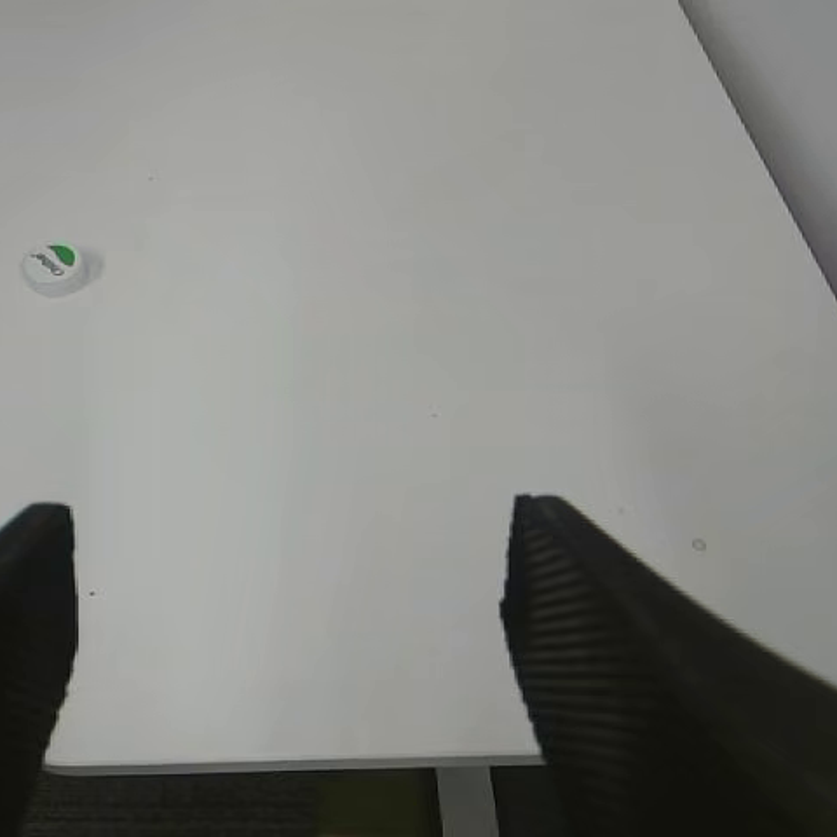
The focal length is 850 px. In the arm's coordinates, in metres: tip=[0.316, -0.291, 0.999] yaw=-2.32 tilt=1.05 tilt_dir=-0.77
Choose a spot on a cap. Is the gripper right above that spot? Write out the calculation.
Cap: pixel (54, 265)
Going straight down, the gripper lands at: (269, 835)
Offset right in the image: about -0.115 m
Offset up in the image: about 0.269 m
Image right, in the arm's axes = (cos(yaw), sin(yaw)) = (cos(-2.32), sin(-2.32)) = (-0.681, -0.732)
Image up, in the arm's axes = (-sin(yaw), cos(yaw)) = (0.732, -0.681)
Move = offset right * image right + offset up * image up = -0.115 * (-0.681, -0.732) + 0.269 * (0.732, -0.681) = (0.275, -0.099) m
Target = tip + move = (0.316, -0.291) + (0.275, -0.099) = (0.591, -0.390) m
Distance to move = sqrt(0.275^2 + (-0.099)^2) = 0.292 m
Lined up (within 0.02 m)? 0.292 >= 0.02, so no
